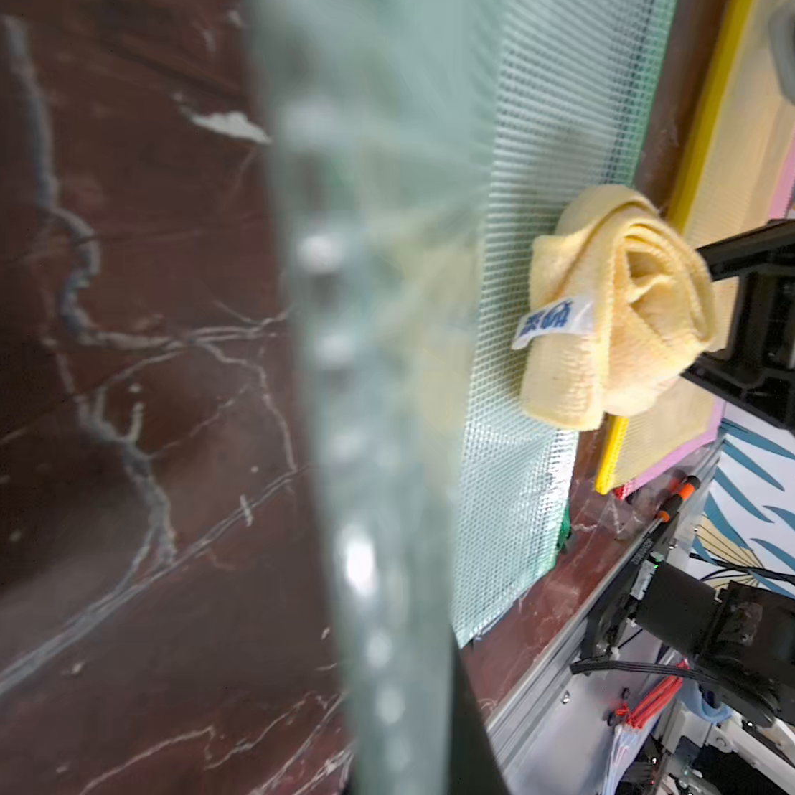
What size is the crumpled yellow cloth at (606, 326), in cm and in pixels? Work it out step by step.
Actual size ~ 6.5 cm
Opposite edges: (532, 252), (669, 389)
Apparent size = sqrt((669 - 532)**2 + (389 - 252)**2) = 194 px
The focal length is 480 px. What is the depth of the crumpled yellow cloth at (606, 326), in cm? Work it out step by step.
Depth = focal length * actual size / apparent size = 480 * 6.5 / 194 = 16.1 cm
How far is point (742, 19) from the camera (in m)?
0.225
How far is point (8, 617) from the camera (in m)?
0.085
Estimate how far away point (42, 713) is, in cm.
9.4
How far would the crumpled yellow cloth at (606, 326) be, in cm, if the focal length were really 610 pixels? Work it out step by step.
Depth = focal length * actual size / apparent size = 610 * 6.5 / 194 = 20.4 cm
